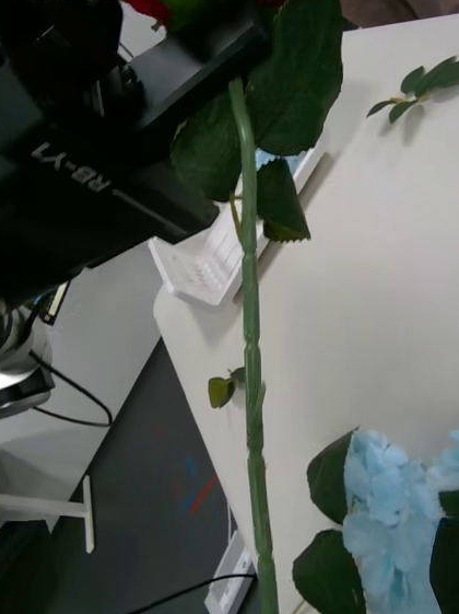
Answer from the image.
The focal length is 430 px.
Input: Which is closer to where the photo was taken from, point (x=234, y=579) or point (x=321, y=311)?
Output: point (x=321, y=311)
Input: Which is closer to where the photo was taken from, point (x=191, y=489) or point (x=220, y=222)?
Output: point (x=220, y=222)
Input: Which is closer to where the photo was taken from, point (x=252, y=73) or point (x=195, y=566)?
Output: point (x=252, y=73)
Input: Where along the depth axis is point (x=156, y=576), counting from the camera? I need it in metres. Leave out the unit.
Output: 2.02
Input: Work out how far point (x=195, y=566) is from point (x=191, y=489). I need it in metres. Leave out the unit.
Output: 0.33
